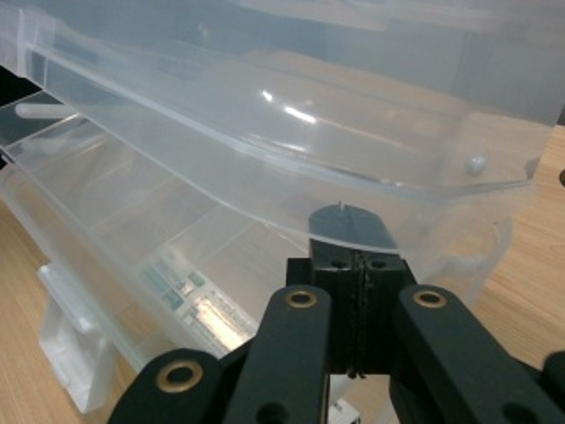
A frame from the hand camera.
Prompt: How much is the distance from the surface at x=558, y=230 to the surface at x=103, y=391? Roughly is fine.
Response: roughly 0.35m

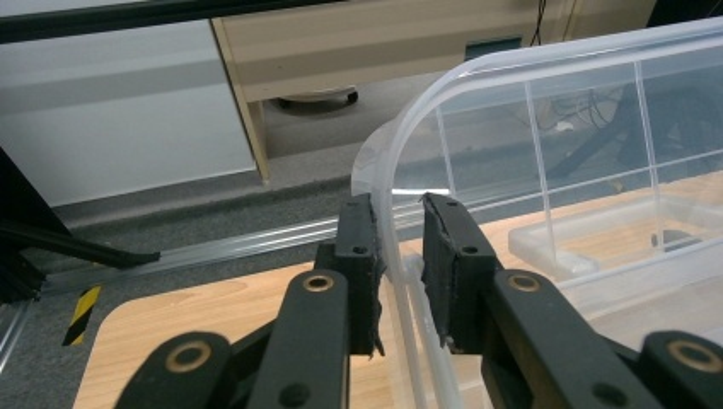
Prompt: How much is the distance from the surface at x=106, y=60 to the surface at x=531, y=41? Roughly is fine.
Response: roughly 1.36m

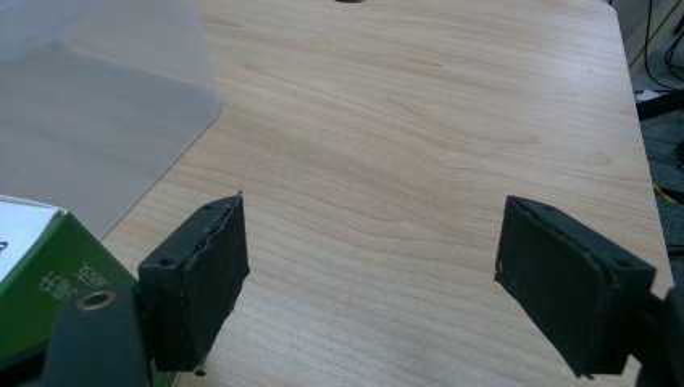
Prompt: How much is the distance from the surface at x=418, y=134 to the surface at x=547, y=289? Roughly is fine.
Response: roughly 0.16m

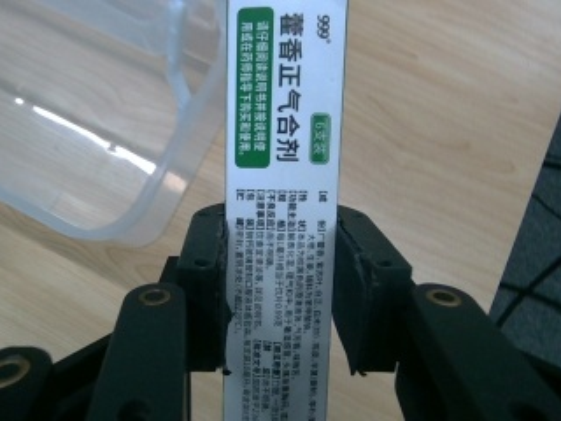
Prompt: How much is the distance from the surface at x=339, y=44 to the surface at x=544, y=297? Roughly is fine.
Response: roughly 1.22m

